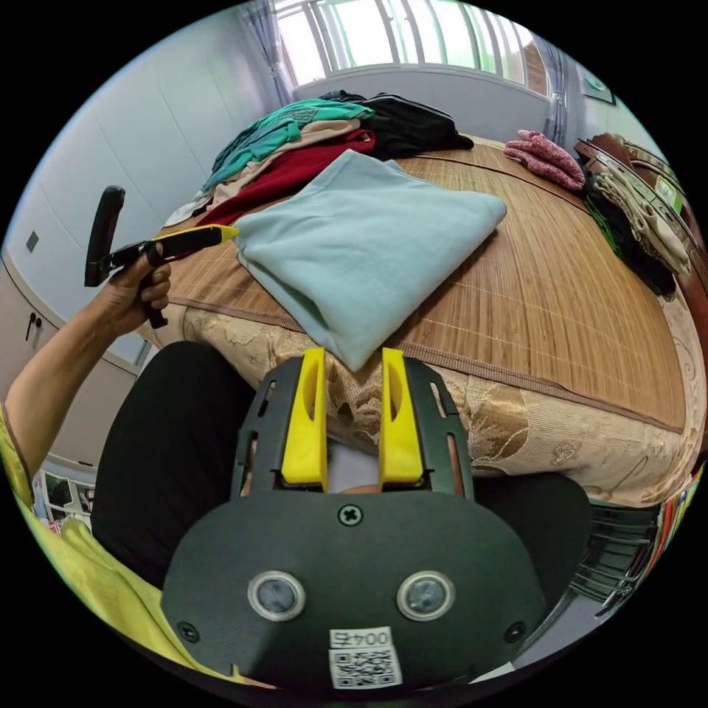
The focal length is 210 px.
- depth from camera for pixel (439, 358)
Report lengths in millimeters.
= 244
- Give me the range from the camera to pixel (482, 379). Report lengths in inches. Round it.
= 9
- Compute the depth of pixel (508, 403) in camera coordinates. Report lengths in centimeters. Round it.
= 21
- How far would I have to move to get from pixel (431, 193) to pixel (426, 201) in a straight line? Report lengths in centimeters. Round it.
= 5
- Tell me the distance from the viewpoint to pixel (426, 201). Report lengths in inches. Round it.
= 12
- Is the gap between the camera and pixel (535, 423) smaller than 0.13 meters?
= no
